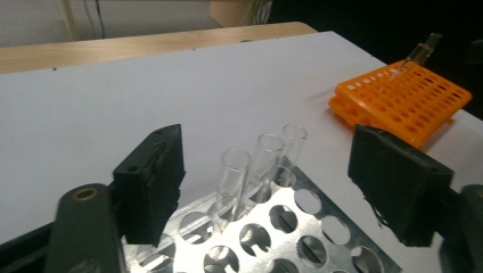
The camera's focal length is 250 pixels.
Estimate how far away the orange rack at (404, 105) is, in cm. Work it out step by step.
True size ≈ 15.6 cm
Edges: (343, 82), (450, 117)
Size in pixels = √((450 − 343)² + (117 − 82)²) = 113 px
Distance = focal length × true size / size in pixels = 250 × 15.6 / 113 = 34.5 cm
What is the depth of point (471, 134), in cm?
41.0
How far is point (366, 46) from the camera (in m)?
1.148
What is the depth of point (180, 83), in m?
0.347
